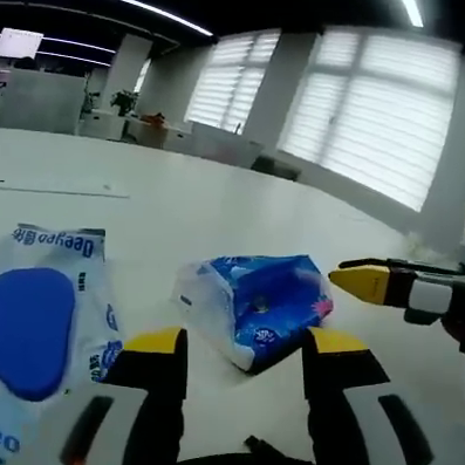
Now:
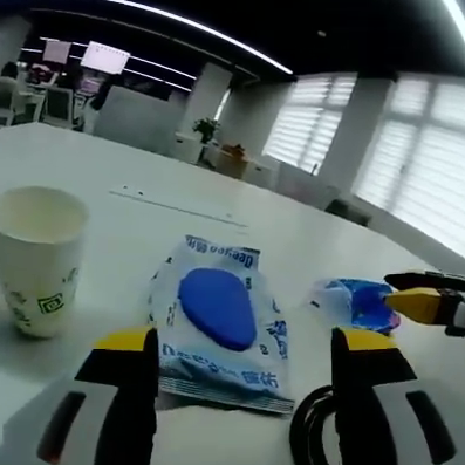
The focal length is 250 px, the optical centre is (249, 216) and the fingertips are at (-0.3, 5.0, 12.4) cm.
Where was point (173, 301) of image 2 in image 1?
out of view
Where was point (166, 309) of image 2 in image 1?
out of view
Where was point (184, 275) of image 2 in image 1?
out of view
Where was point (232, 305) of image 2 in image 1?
[44, 322]
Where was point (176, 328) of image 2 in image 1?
out of view
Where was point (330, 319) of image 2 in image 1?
[205, 324]
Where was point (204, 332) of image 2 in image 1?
out of view
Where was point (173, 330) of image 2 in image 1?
out of view
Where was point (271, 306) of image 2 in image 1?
[104, 316]
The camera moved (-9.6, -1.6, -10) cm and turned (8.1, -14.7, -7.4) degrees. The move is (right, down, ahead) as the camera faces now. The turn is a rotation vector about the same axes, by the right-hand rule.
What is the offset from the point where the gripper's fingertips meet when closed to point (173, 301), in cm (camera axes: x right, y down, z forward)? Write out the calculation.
Same point in image 1: out of view, so can't triangulate
Estimated depth: about 19.2 cm
Right of the camera: about -6.3 cm
Down from the camera: about 7.1 cm
Offset = (right, down, depth) - fingertips = (-6.3, 7.1, 19.2) - (-0.3, 5.0, 12.4) = (-6.0, 2.1, 6.8) cm
Between the fingers? no
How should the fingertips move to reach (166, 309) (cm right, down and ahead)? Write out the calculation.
Same point in image 1: out of view, so can't triangulate
Estimated depth: about 17.6 cm
Right of the camera: about -6.4 cm
Down from the camera: about 7.2 cm
Offset = (right, down, depth) - fingertips = (-6.4, 7.2, 17.6) - (-0.3, 5.0, 12.4) = (-6.1, 2.2, 5.2) cm
Between the fingers? no
